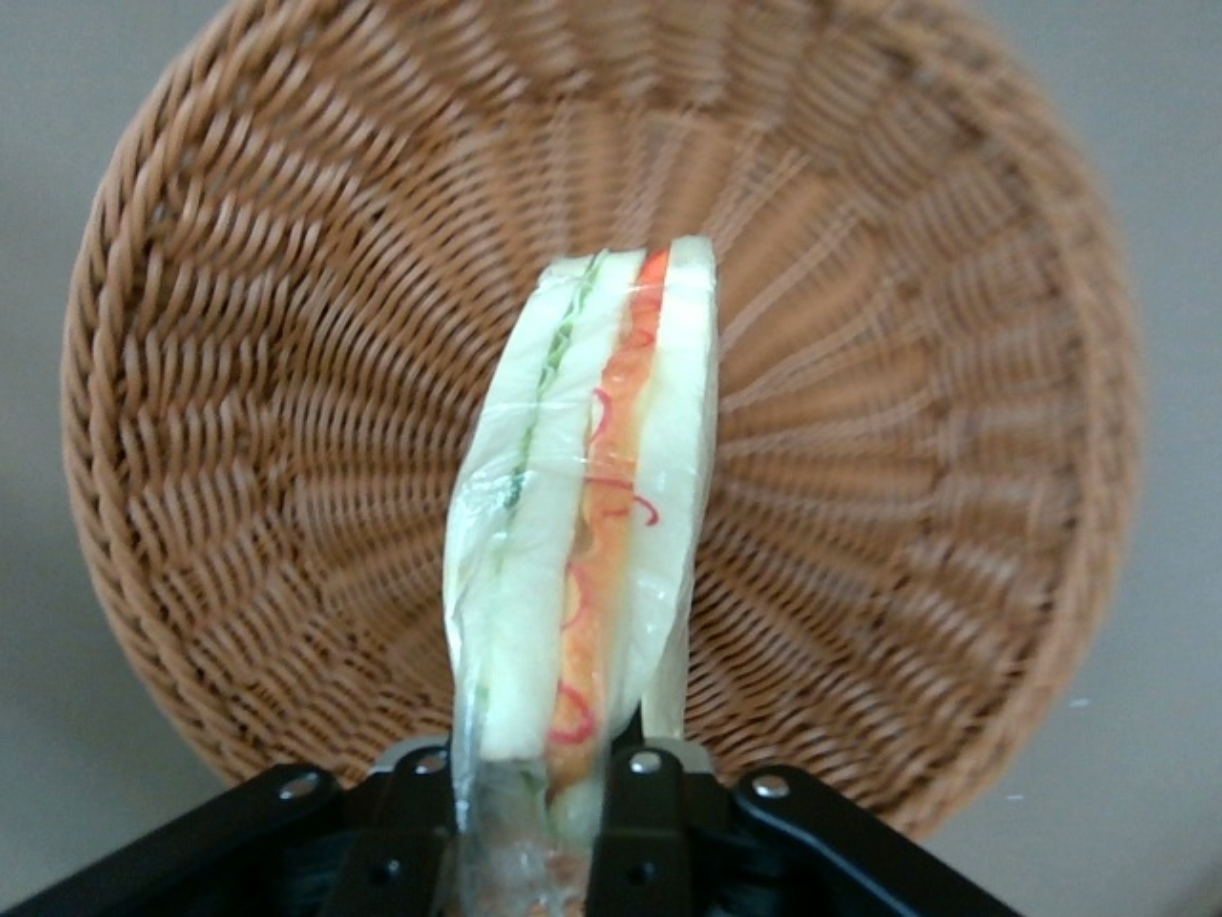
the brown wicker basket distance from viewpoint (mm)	231
